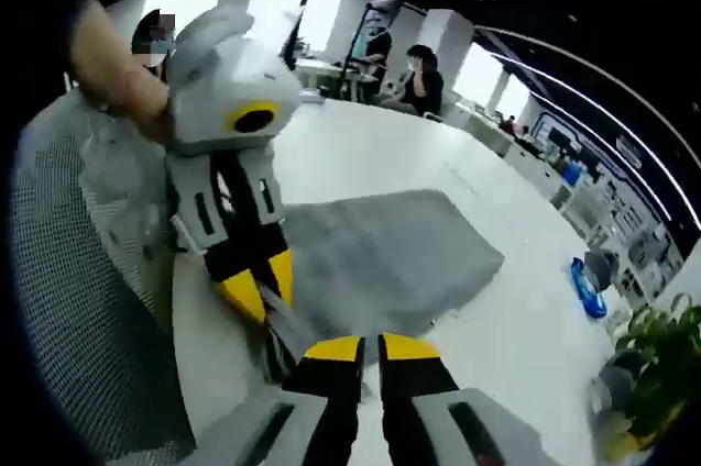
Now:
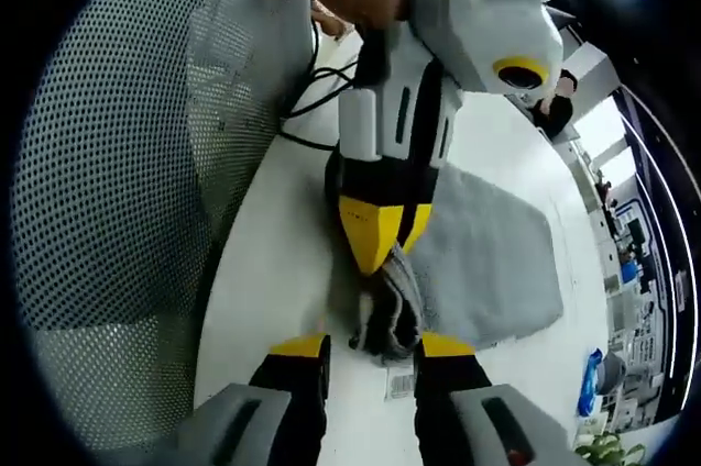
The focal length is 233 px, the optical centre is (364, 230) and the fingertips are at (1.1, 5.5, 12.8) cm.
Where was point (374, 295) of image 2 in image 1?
[266, 342]
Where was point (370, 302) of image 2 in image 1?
[265, 349]
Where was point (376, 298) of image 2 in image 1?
[267, 344]
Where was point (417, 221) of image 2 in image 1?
[278, 271]
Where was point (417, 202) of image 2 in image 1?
[268, 258]
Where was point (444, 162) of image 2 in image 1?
[288, 209]
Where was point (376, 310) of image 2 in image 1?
[270, 352]
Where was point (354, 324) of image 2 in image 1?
[263, 367]
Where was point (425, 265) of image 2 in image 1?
[313, 296]
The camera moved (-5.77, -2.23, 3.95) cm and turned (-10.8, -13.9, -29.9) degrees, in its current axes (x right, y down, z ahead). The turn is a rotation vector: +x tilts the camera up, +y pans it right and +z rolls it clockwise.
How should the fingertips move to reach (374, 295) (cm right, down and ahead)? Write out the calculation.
Match in image 1: (266, 342)
Lens distortion: too large to triangulate
Depth by eye ≈ 14.1 cm
Right of the camera = (x − centre x) × depth ÷ focal length = (374 − 364) × 14.1 ÷ 233 = 0.6 cm
Down from the camera = (y − centre y) × depth ÷ focal length = (295 − 230) × 14.1 ÷ 233 = 3.9 cm
From the fingertips = (right, down, depth) − fingertips = (0.6, 3.9, 14.1) − (1.1, 5.5, 12.8) = (-0.5, -1.6, 1.3) cm
Is that point where the fingertips would close? maybe
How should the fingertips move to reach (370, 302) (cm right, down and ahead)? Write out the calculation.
Match in image 1: (265, 349)
Lens distortion: too large to triangulate
Depth by eye ≈ 14.0 cm
Right of the camera ≈ 0.4 cm
Down from the camera ≈ 4.5 cm
From the fingertips = (right, down, depth) − fingertips = (0.4, 4.5, 14.0) − (1.1, 5.5, 12.8) = (-0.7, -1.0, 1.2) cm
Is that point where the fingertips would close? maybe
